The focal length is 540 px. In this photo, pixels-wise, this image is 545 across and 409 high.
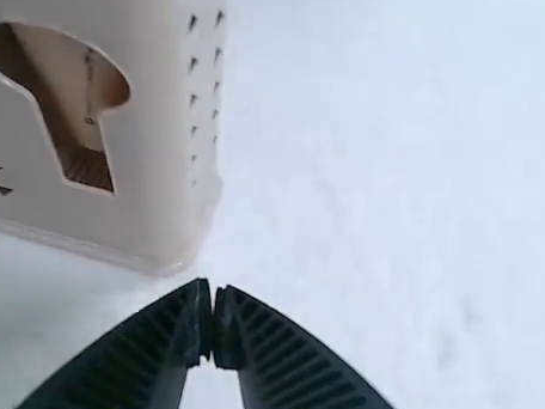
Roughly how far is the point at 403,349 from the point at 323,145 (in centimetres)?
12.3

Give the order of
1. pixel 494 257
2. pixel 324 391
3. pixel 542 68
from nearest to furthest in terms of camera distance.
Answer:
pixel 324 391 < pixel 494 257 < pixel 542 68

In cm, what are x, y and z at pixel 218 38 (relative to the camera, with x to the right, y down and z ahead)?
(-2.0, -6.0, 19.6)

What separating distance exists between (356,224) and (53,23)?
179 millimetres

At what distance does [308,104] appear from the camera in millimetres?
330

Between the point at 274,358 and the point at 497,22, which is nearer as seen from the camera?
the point at 274,358

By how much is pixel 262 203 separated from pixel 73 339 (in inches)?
4.46

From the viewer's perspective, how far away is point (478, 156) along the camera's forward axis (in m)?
0.32

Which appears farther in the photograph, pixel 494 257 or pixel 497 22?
pixel 497 22

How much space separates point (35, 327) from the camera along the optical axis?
0.761ft

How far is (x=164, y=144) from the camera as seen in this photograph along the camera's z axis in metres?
0.19

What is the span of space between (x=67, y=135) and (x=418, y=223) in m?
0.18

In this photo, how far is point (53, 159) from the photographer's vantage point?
205 mm

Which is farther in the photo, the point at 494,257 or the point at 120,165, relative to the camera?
the point at 494,257

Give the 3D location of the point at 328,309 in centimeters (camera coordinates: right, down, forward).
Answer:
(2.6, 4.9, 25.1)

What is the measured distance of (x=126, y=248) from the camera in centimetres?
25.1

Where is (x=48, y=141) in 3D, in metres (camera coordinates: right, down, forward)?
(-0.082, -0.023, 0.195)

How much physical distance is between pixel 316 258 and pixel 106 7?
0.16 metres

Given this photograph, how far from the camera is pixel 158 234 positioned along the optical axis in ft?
0.77

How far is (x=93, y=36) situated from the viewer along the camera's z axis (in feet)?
0.49

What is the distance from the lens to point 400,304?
0.26 meters

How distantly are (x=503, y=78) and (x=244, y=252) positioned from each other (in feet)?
0.70

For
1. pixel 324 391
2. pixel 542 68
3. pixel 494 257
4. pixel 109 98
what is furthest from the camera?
pixel 542 68
